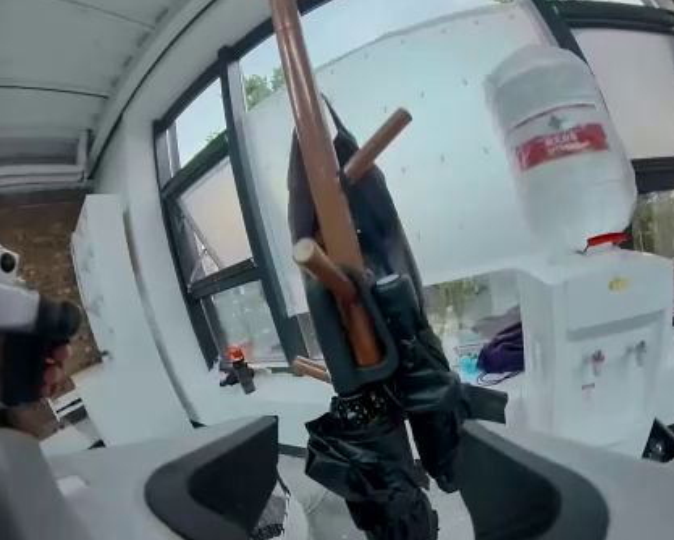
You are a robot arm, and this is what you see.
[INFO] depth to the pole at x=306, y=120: 22.8 cm
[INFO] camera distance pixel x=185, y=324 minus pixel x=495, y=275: 83.3 cm
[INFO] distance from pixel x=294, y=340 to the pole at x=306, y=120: 133.3 cm
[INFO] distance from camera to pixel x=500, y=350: 79.5 cm
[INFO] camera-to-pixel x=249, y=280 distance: 151.9 cm
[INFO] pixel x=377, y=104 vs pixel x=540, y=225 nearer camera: pixel x=540, y=225
